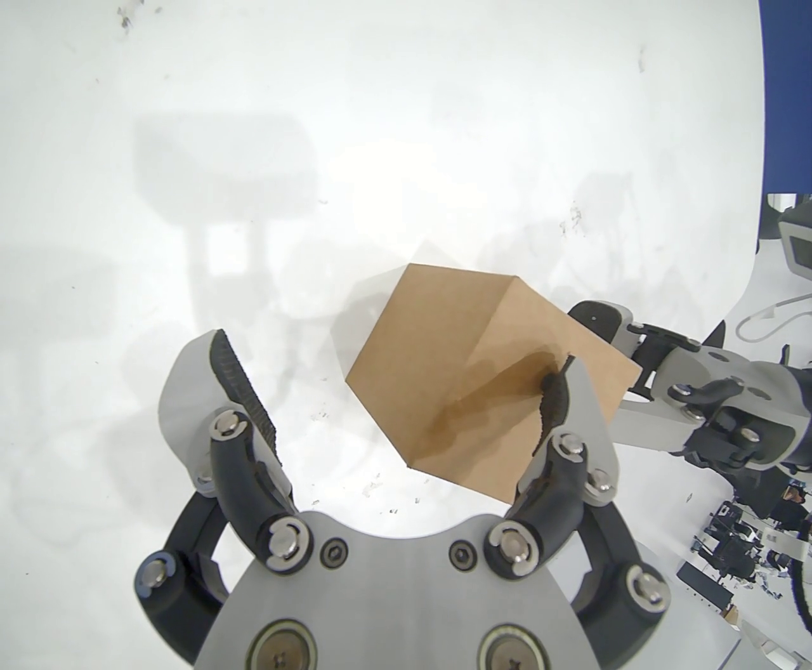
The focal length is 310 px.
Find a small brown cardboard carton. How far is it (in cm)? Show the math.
Pixel: (458, 354)
Edge pixels: (416, 469), (542, 297)
Apparent size = √((542 − 416)² + (469 − 297)²) = 213 px
Actual size ≈ 8.1 cm
Depth = focal length × actual size / apparent size = 310 × 8.1 / 213 = 11.8 cm
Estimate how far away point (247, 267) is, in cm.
14.0
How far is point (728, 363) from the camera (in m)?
0.164
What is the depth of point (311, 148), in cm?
13.7
